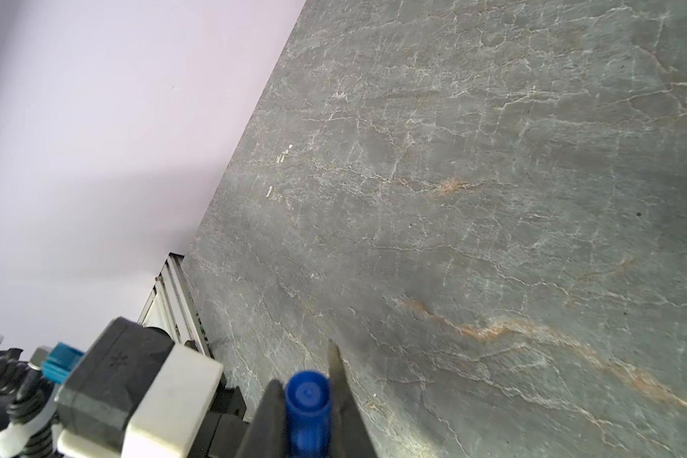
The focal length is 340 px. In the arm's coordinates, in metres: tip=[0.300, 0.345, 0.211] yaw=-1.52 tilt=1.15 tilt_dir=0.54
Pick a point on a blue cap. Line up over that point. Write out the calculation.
Blue cap: at (307, 387)
Where the gripper would land: (527, 392)
Offset right in the picture: about 0.007 m, ignoring height (the point only appears left of the landing spot because of the viewpoint)
Offset up in the picture: about 0.003 m
Picture right, in the arm's axes = (cos(yaw), sin(yaw)) = (cos(-1.52), sin(-1.52)) = (0.051, -0.999)
Picture up, in the arm's axes = (-sin(yaw), cos(yaw)) = (0.999, 0.051)
Move = offset right * picture right + offset up * picture up = 0.007 * (0.051, -0.999) + 0.003 * (0.999, 0.051) = (0.003, -0.007) m
Target = tip + move = (0.300, 0.345) + (0.003, -0.007) = (0.303, 0.338) m
Distance to move = sqrt(0.003^2 + (-0.007)^2) = 0.008 m
Lined up before moving (within 0.02 m)? 0.008 < 0.02, so yes
